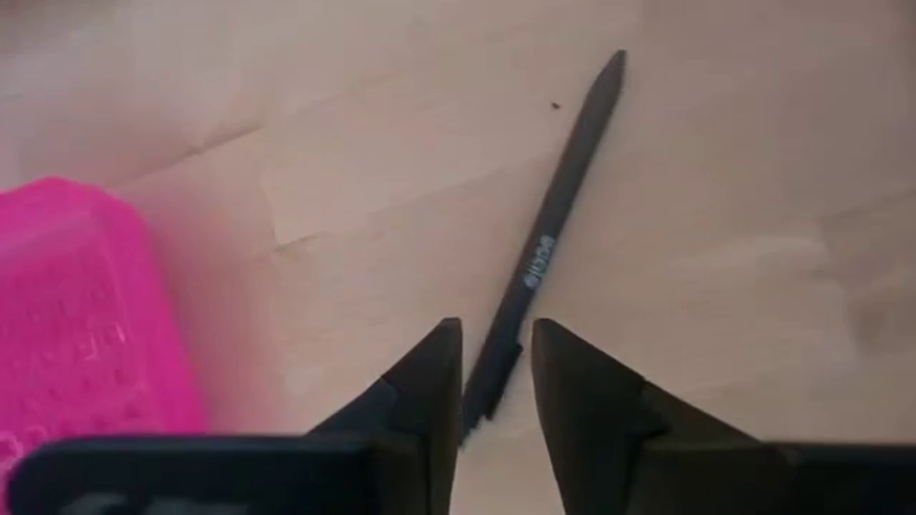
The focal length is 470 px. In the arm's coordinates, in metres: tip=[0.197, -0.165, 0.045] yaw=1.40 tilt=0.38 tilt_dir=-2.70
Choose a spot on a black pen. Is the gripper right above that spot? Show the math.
Black pen: at (551, 245)
Spot straight below the gripper: (524, 301)
Offset right in the picture ~ 0.009 m
Offset up in the picture ~ 0.020 m
Picture right, in the arm's axes = (cos(yaw), sin(yaw)) = (cos(1.40), sin(1.40)) = (0.170, 0.985)
Picture up, in the arm's axes = (-sin(yaw), cos(yaw)) = (-0.985, 0.170)
Move = offset right * picture right + offset up * picture up = 0.009 * (0.170, 0.985) + 0.020 * (-0.985, 0.170) = (-0.018, 0.012) m
Goal = tip + move = (0.197, -0.165) + (-0.018, 0.012) = (0.179, -0.153) m
Length of the move = sqrt((-0.018)**2 + 0.012**2) = 0.022 m
Lined up (within 0.02 m)? 0.022 >= 0.02, so no
